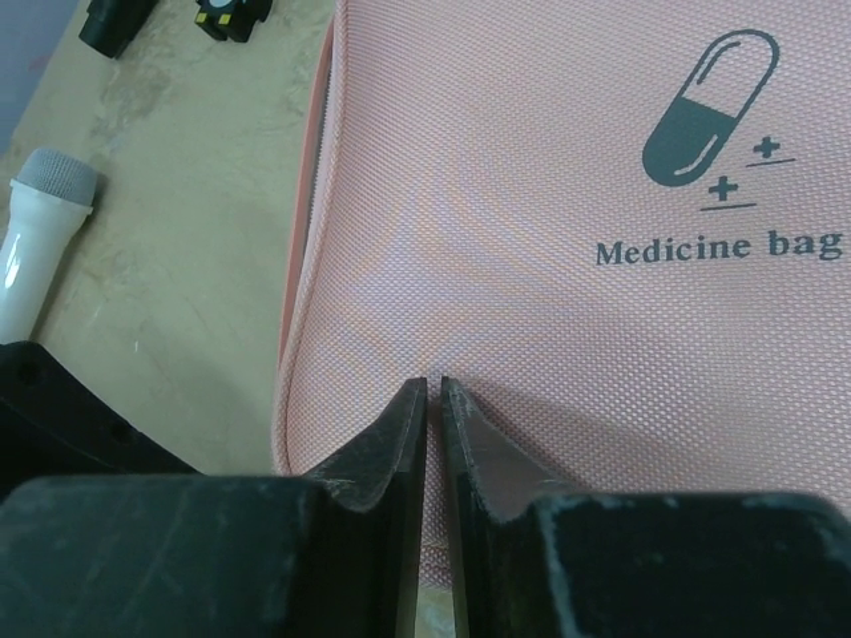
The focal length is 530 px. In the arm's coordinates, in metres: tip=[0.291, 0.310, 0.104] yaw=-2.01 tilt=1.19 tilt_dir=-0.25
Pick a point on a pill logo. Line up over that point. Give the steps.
Pill logo: at (737, 65)
Where the gripper would land: (431, 390)
Error right in the image ≈ 0.088 m
Error up in the image ≈ 0.080 m
Image right, in the arm's axes = (cos(yaw), sin(yaw)) = (cos(-2.01), sin(-2.01)) = (-0.425, -0.905)
Image up, in the arm's axes = (-sin(yaw), cos(yaw)) = (0.905, -0.425)
Move = error right × image right + error up × image up = 0.088 × (-0.425, -0.905) + 0.080 × (0.905, -0.425) = (0.035, -0.114) m
Goal = tip + move = (0.291, 0.310) + (0.035, -0.114) = (0.326, 0.196) m
Distance to move = √(0.035² + (-0.114)²) = 0.119 m
Lined up before moving (within 0.02 m)? 0.119 ≥ 0.02, so no
